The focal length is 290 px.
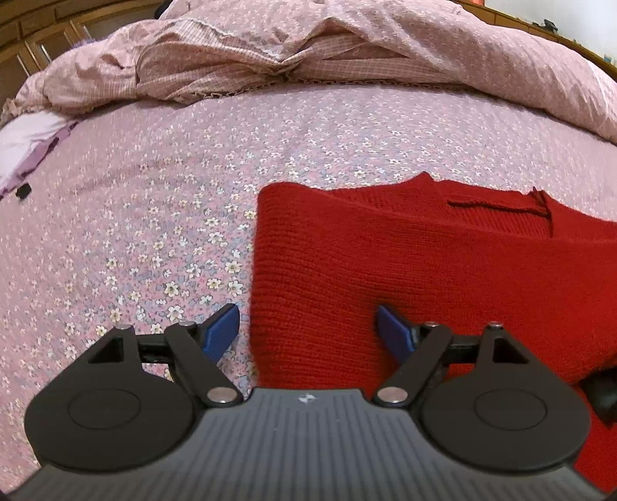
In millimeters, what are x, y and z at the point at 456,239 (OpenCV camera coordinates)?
(103, -2, 181)

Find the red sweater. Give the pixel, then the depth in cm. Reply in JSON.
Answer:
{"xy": [405, 270], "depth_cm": 16.4}

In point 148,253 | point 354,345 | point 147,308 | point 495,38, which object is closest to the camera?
point 354,345

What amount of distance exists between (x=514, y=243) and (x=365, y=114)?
0.27 metres

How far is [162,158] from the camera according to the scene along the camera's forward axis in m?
0.31

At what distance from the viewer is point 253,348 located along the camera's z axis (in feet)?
0.45

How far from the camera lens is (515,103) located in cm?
45.1

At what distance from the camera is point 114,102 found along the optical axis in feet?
1.72

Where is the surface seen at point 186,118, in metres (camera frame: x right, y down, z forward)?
(-0.189, -0.194, 0.392)

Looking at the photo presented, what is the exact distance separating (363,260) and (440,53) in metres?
0.48

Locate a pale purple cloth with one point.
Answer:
(34, 157)

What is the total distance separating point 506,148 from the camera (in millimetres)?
325

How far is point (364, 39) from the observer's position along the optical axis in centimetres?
39.3

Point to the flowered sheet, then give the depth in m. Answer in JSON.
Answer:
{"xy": [154, 231], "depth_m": 0.227}

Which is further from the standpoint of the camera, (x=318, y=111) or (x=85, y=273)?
(x=318, y=111)

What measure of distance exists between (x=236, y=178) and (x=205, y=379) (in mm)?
238

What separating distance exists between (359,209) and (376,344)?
8.6 centimetres

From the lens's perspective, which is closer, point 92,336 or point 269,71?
point 92,336

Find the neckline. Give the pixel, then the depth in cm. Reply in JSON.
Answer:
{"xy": [501, 204], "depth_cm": 23.1}

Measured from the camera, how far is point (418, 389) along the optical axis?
2.43 inches

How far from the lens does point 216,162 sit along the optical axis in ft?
0.98
